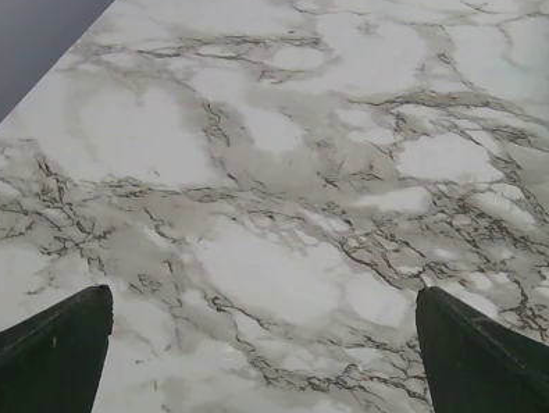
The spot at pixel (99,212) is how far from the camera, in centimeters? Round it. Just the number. 29
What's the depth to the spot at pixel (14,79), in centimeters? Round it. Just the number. 39
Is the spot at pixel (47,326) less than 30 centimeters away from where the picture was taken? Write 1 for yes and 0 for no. 1
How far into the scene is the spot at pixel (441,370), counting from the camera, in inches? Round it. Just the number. 5
